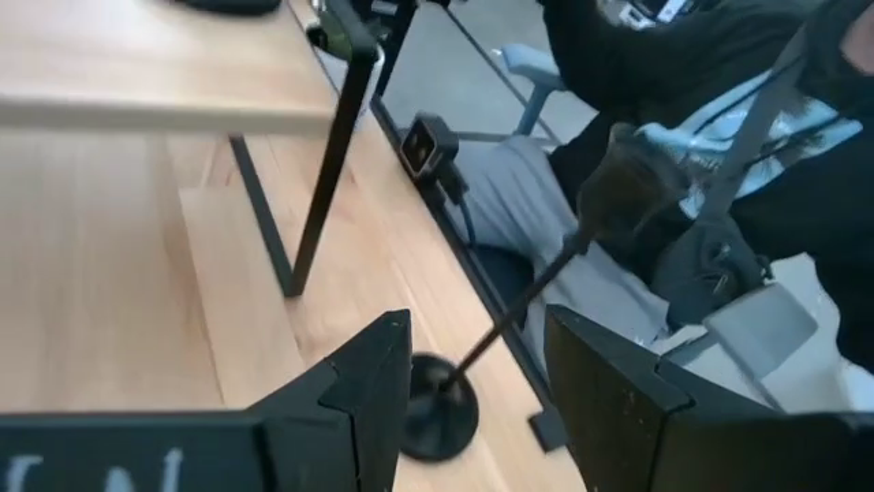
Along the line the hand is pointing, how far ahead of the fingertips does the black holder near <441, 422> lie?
12.0 cm or so.
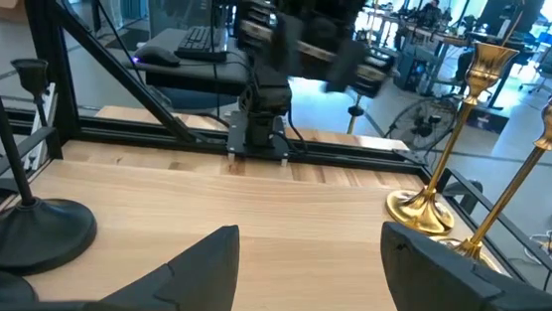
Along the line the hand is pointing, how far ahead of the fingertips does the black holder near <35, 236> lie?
8.1 cm or so.
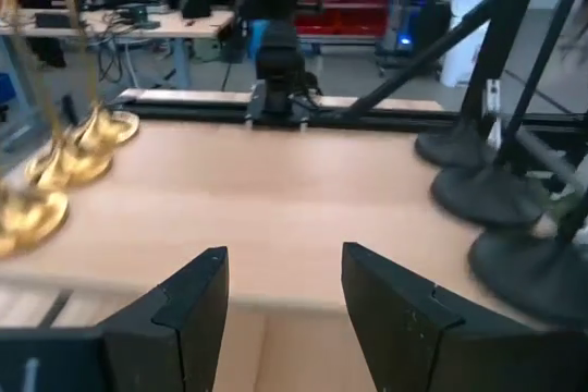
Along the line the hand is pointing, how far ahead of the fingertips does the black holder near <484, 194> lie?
12.6 cm or so.
